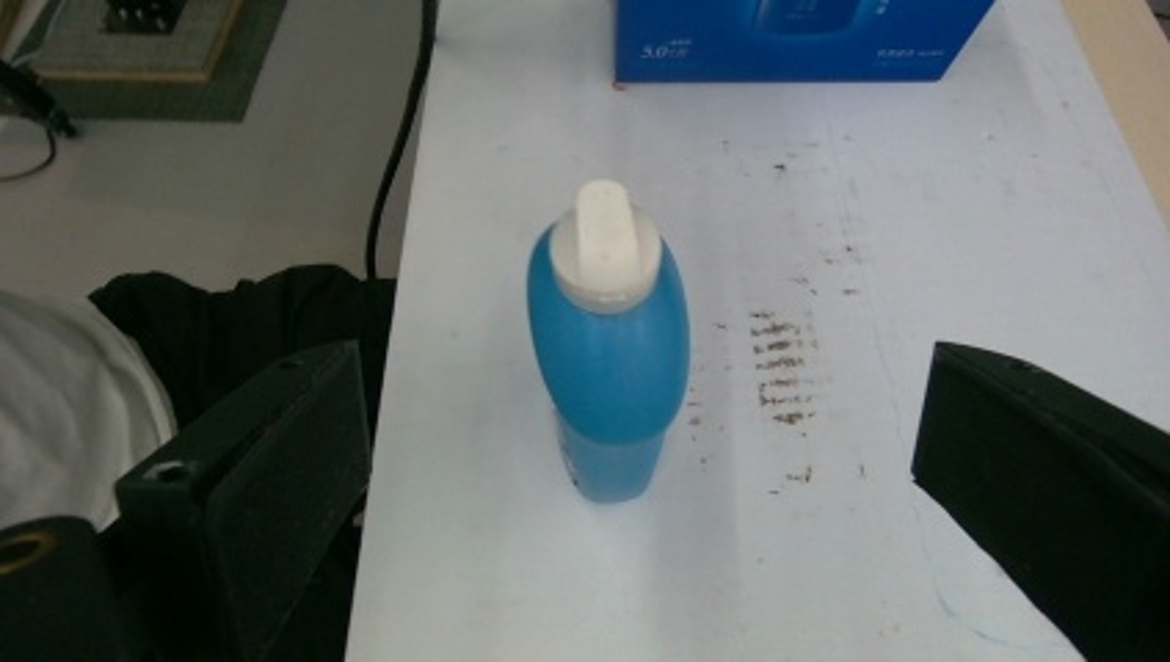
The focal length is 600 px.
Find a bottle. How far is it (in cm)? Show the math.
Location: (608, 302)
Edges: (536, 357), (684, 324)
Apparent span = √((684 − 536)² + (357 − 324)²) = 152 px
Real span ≈ 4.8 cm
Distance from the camera = focal length × real span ÷ apparent span = 600 × 4.8 ÷ 152 = 18.9 cm
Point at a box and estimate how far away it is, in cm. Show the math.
Location: (688, 39)
Edges: (616, 41), (967, 41)
Apparent span = 967 − 616 = 351 px
Real span ≈ 24.4 cm
Distance from the camera = focal length × real span ÷ apparent span = 600 × 24.4 ÷ 351 = 41.7 cm
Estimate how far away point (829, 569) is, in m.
0.312
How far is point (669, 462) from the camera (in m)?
0.337
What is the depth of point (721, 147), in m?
0.426
